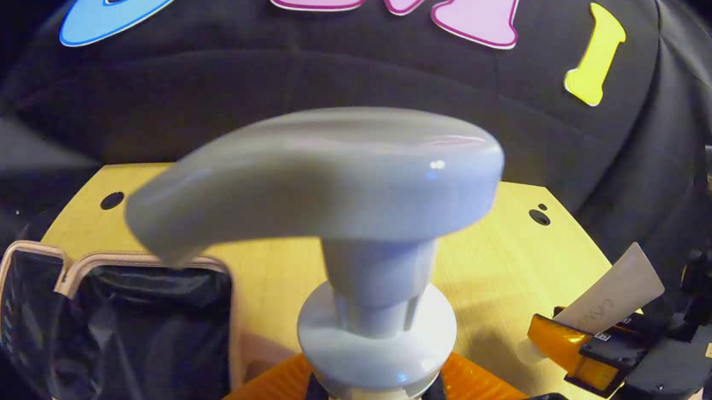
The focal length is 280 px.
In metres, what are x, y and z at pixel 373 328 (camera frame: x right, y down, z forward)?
(0.004, 0.039, 0.067)

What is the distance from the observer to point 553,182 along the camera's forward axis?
1.933 ft

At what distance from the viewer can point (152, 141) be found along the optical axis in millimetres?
405

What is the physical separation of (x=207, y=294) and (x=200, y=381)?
0.356 feet

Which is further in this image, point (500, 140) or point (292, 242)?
point (500, 140)

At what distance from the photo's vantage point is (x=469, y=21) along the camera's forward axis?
29.1cm

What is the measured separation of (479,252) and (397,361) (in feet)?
1.24

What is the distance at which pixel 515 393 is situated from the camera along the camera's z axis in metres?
0.07

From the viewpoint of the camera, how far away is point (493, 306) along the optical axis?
1.023 feet

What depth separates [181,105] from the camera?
354mm

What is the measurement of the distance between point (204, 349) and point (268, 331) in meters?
0.08

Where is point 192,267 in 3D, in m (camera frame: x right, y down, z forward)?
(-0.175, 0.076, 0.248)

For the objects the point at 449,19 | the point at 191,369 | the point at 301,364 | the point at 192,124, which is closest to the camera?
the point at 301,364

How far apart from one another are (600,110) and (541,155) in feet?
0.69

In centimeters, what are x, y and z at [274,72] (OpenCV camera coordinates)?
(-11.8, -20.6, 34.3)

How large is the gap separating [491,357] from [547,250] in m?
0.28

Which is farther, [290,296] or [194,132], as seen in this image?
[194,132]

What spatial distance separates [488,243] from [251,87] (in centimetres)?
46.1

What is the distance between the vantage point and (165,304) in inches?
9.30

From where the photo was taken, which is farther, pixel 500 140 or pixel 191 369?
pixel 500 140

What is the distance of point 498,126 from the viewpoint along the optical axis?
451mm

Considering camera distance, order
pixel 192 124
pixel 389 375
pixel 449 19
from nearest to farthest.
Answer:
1. pixel 389 375
2. pixel 449 19
3. pixel 192 124

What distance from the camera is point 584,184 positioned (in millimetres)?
598
